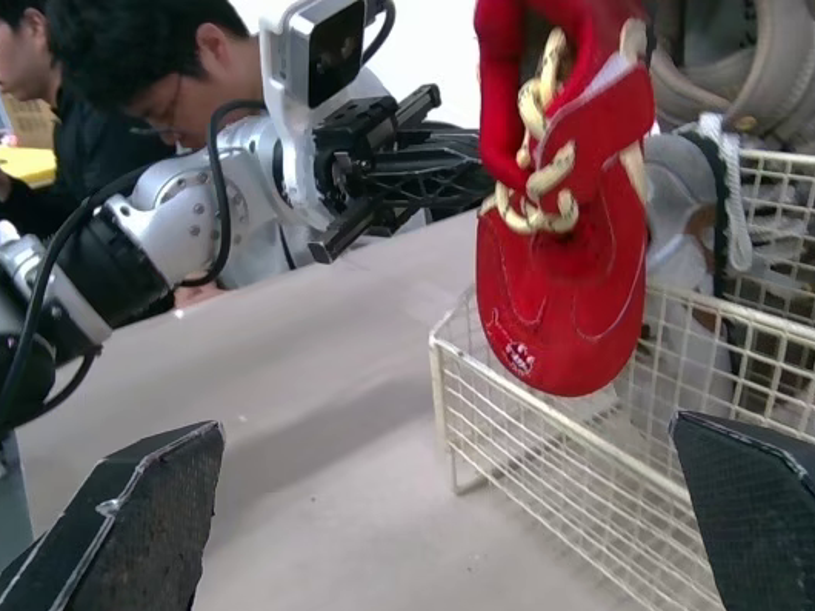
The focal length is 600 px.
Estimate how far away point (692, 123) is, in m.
0.286
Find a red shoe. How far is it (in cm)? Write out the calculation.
Pixel: (565, 227)
Opposite edges: (489, 198), (644, 197)
Span in the image = sqrt((644 - 489)^2 + (198 - 197)^2) = 155 px
Real span ≈ 5.6 cm
Depth = focal length * real span / span in the image = 600 * 5.6 / 155 = 21.7 cm
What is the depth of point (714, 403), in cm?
28.1
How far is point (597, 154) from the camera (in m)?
0.190
